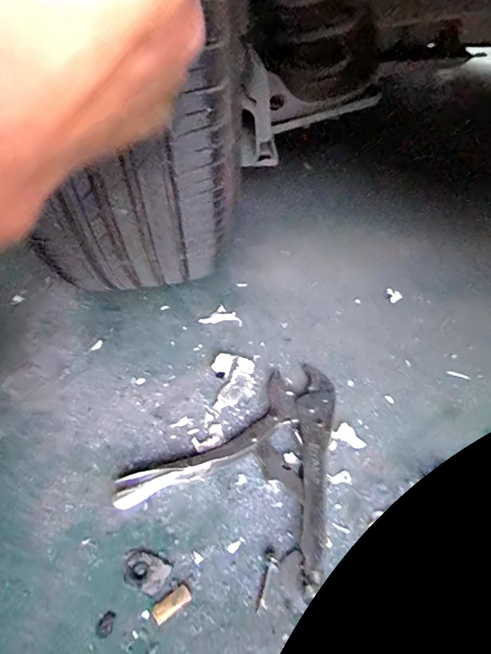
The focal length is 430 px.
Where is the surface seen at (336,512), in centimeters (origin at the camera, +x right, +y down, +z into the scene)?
(7.0, 14.3, 32.9)

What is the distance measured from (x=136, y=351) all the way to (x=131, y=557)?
0.781 feet

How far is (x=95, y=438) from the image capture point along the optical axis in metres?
0.404

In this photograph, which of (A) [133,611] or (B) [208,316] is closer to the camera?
(A) [133,611]

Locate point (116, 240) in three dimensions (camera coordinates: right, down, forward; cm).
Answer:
(-11.3, -7.6, 37.6)

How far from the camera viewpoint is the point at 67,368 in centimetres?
48.6

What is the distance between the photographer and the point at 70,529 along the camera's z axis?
341 millimetres

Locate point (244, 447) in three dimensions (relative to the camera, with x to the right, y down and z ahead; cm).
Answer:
(-0.1, 10.5, 37.2)

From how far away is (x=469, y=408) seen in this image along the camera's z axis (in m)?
0.400

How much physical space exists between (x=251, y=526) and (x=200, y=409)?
0.418ft

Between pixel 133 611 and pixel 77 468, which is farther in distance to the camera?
pixel 77 468

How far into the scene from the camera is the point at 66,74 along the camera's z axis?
0.131 meters

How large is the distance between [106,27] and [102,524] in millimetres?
334

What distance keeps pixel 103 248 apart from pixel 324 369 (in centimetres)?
25.0

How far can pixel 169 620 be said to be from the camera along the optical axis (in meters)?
0.283

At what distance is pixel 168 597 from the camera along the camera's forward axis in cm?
29.1

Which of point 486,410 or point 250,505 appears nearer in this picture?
point 250,505

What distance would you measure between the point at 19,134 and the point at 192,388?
337mm

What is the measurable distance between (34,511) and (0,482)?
0.164 feet

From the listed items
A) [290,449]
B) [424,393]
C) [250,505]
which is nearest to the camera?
[250,505]

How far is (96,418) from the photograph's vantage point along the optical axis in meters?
0.424

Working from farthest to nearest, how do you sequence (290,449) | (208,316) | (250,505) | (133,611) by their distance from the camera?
(208,316), (290,449), (250,505), (133,611)

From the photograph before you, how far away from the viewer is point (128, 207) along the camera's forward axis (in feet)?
1.127
